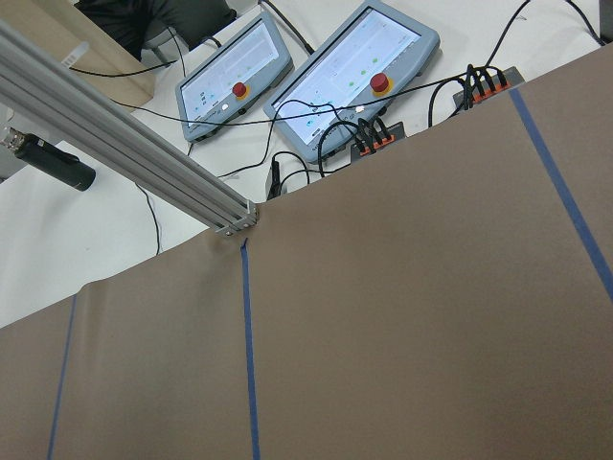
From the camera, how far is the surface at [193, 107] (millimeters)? 1019mm
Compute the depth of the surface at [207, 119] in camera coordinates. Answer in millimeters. 970mm
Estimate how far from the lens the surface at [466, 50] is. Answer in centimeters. 70.3cm
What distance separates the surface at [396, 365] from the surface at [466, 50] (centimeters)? 51.6cm
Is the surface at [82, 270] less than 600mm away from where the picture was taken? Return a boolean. false
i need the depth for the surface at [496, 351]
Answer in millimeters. 415mm
